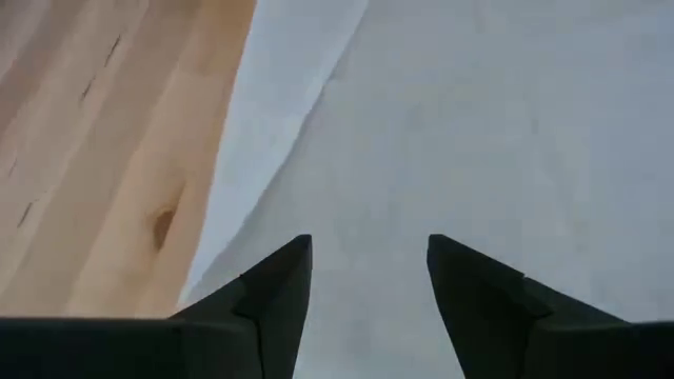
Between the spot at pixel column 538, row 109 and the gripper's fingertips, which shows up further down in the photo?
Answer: the gripper's fingertips
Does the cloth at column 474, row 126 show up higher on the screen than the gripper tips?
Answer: yes
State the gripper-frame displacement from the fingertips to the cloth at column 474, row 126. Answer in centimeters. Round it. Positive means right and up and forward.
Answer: 7, 2, 12
